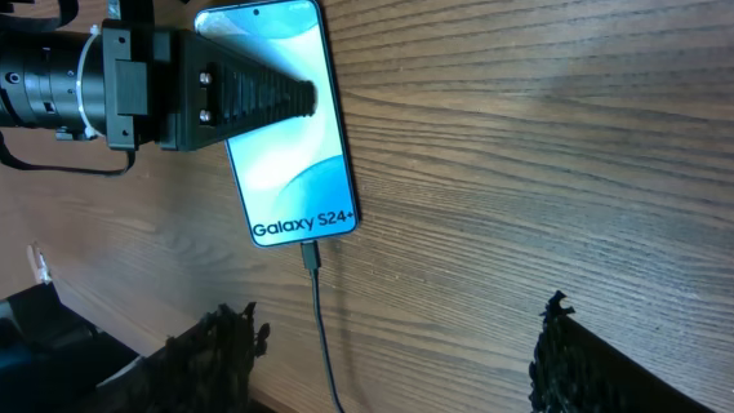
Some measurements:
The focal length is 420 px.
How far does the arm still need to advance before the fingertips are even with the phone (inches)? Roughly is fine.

8

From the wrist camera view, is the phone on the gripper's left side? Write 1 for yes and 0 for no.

1

